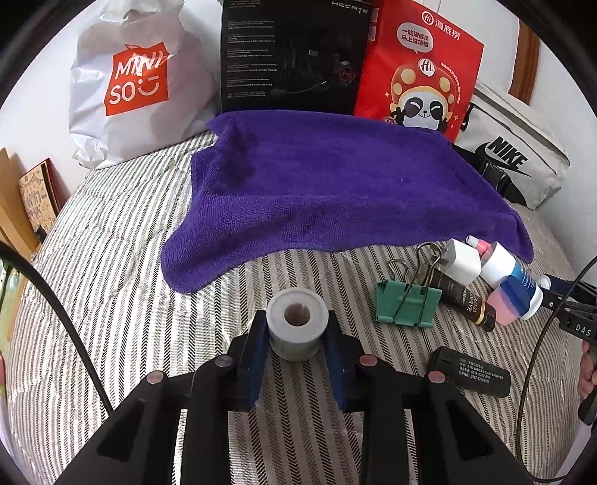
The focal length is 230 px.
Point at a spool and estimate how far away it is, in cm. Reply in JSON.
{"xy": [297, 312], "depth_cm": 10.6}
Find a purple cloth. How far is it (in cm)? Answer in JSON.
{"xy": [280, 181], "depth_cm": 20.5}
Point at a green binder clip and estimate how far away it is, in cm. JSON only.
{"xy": [401, 303], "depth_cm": 12.6}
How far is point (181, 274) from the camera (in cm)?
12.9
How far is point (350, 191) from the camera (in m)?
0.20
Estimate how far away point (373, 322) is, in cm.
13.1
